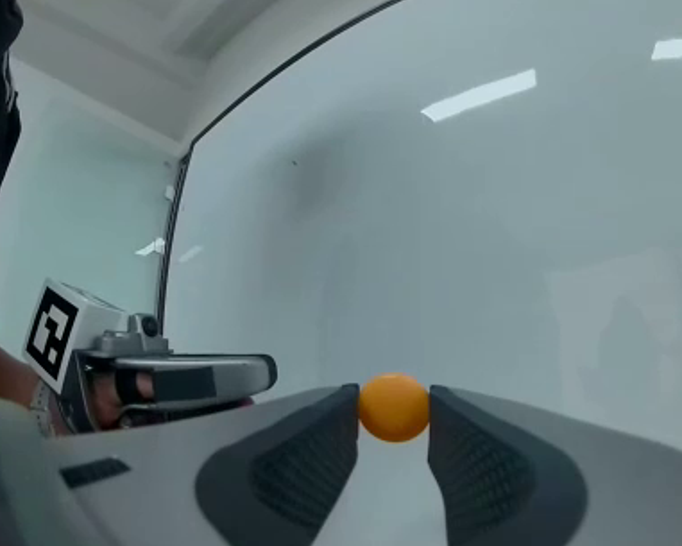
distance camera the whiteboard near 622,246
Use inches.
I'd estimate 5.1 inches.
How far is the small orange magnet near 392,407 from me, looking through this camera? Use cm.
Roughly 10.0 centimetres from the viewpoint.
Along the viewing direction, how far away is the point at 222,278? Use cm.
The camera is 41.3 centimetres from the point at 222,278.
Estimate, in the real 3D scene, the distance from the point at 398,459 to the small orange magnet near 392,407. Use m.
approx 0.154 metres
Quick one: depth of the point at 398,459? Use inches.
Its depth is about 8.1 inches.
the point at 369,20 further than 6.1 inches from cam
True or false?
true
